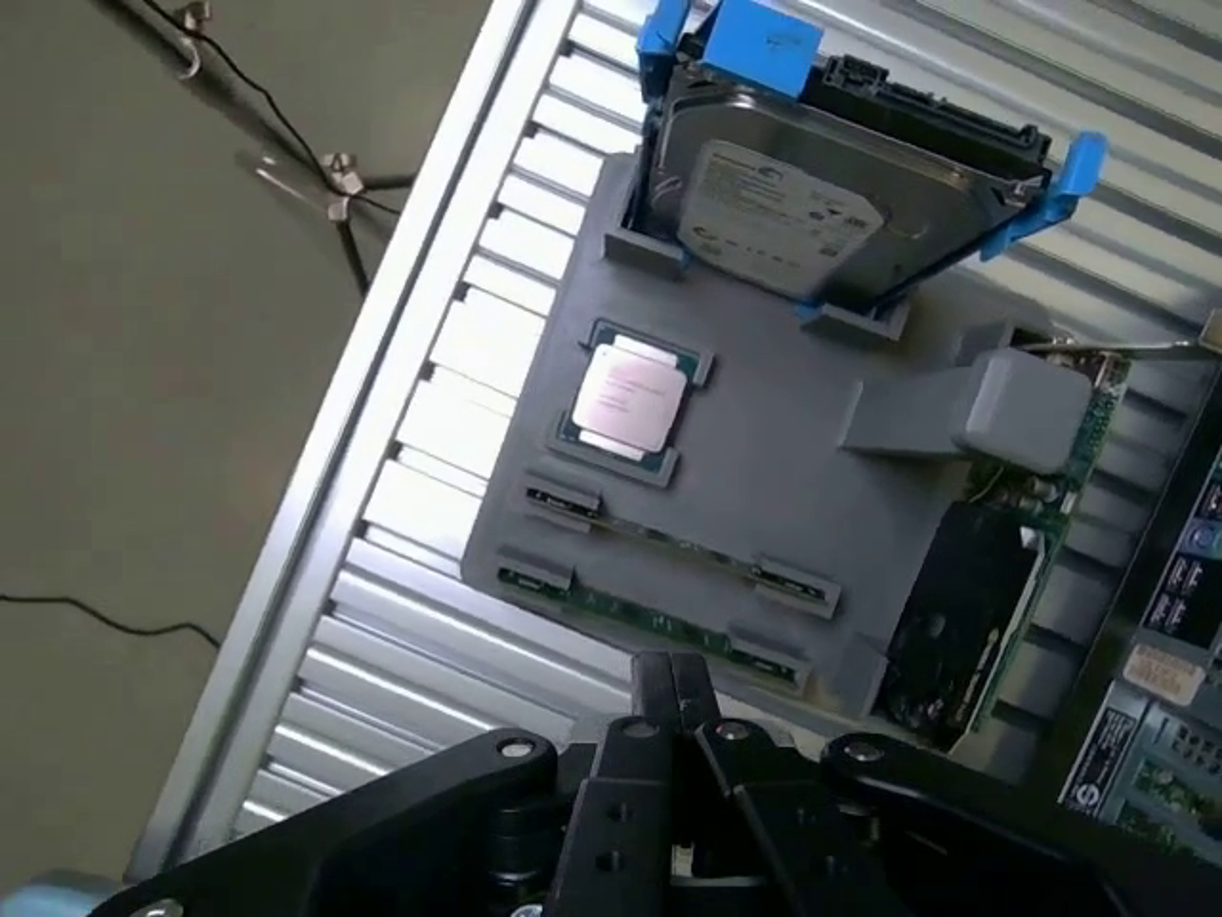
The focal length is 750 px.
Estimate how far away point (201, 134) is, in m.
1.221
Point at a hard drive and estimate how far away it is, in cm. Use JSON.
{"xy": [812, 176], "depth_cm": 21.5}
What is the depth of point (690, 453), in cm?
33.9
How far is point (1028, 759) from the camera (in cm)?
35.2
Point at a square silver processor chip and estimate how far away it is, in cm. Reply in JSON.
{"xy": [634, 383], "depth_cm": 32.4}
